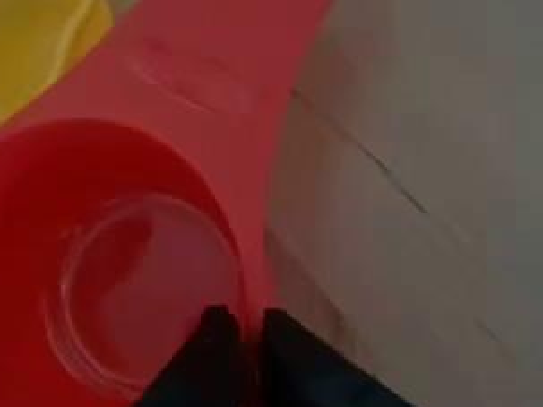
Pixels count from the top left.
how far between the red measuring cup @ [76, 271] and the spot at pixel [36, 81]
0.058 m.
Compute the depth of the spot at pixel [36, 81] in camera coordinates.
0.158 m.
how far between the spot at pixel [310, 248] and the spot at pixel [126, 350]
0.050 m.
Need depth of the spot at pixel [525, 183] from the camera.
0.129 m.
